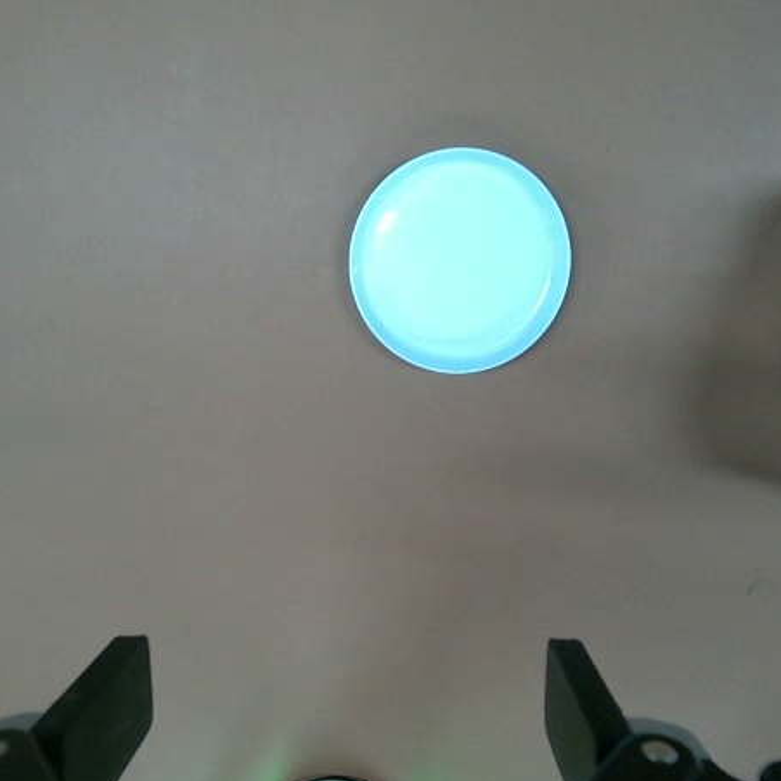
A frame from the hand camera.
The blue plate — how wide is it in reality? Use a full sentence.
The true width of the blue plate is 185 mm.
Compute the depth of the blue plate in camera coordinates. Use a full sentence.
From the lens, the blue plate is about 573 mm away.
